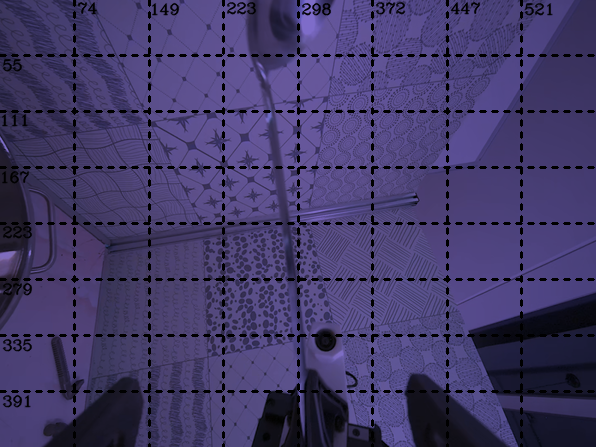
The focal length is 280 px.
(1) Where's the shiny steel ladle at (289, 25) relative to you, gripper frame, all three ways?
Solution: 0.3 in right, then 4.4 in up, then 4.4 in forward.
